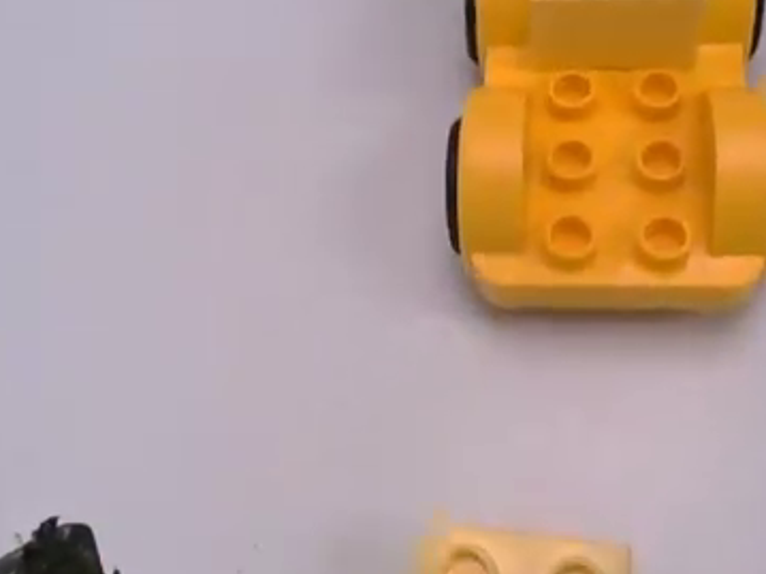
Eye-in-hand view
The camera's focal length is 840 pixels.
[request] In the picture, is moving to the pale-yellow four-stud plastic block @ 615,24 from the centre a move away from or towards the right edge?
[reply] towards
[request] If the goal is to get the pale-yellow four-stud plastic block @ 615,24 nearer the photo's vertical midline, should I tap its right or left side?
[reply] right
